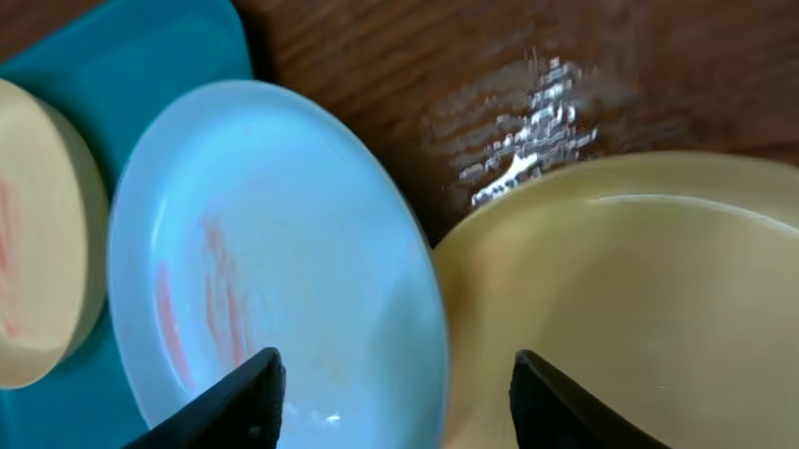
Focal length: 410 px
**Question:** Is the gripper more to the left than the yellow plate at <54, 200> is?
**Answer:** No

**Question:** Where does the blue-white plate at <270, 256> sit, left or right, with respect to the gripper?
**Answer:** left

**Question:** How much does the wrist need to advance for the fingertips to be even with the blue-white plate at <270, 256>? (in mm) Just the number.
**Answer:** 88

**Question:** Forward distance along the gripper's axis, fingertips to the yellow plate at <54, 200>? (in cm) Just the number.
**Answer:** 15.2

